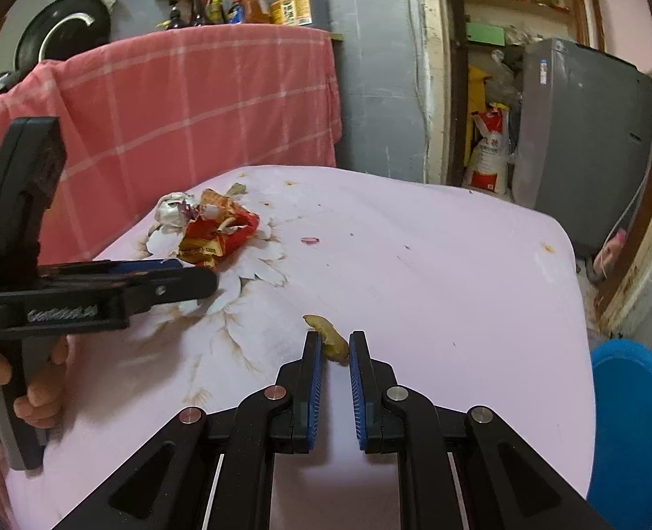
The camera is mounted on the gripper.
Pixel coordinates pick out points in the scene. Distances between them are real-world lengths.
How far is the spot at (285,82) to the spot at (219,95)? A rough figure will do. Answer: about 15 cm
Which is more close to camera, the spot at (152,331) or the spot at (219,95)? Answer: the spot at (152,331)
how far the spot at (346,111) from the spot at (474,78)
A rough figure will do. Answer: about 98 cm
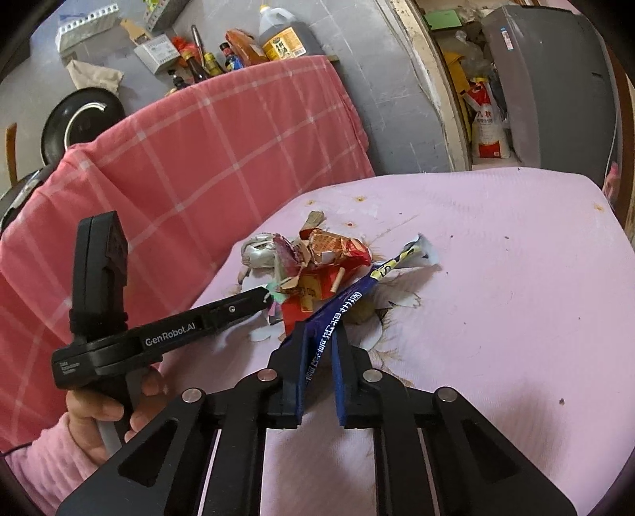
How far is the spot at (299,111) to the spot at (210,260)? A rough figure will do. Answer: about 31 cm
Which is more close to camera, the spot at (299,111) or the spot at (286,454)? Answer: the spot at (286,454)
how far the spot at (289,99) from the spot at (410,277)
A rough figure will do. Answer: about 38 cm
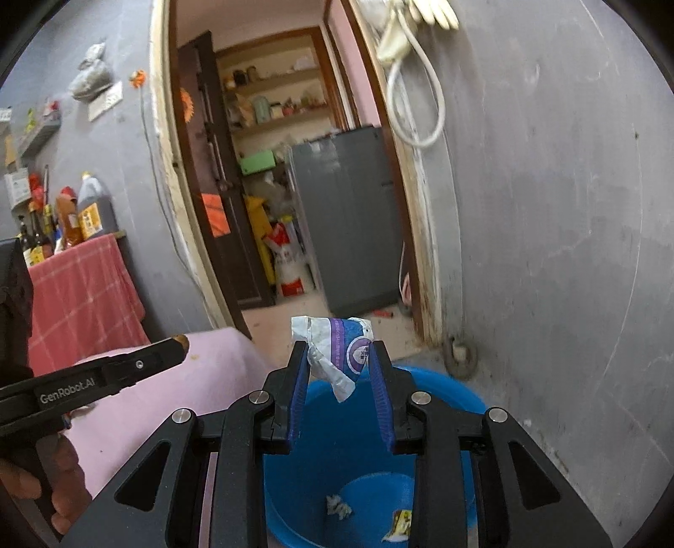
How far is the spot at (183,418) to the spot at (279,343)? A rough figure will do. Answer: about 121 cm
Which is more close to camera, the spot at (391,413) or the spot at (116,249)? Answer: the spot at (391,413)
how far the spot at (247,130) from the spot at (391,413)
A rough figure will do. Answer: about 208 cm
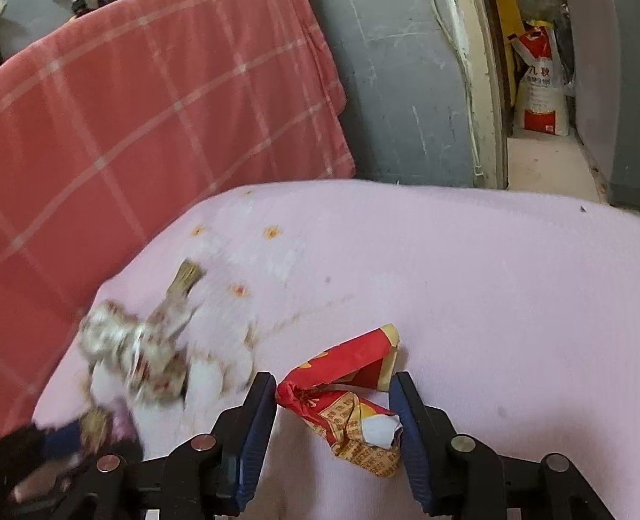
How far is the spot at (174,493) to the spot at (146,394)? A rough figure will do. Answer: about 11 cm
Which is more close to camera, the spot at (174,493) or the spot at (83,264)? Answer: the spot at (174,493)
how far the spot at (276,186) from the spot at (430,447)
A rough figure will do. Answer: about 24 cm
